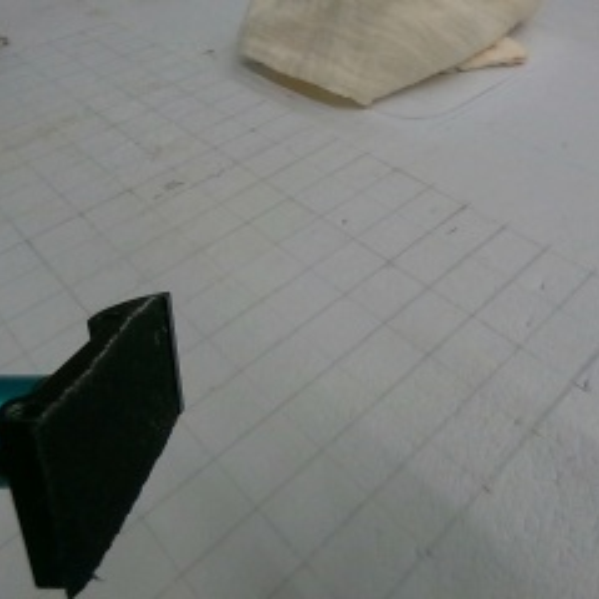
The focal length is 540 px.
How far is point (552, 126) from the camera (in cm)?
27.2
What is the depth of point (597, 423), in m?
0.158
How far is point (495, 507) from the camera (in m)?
0.142
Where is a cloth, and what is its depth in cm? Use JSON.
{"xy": [378, 41], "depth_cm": 27.8}
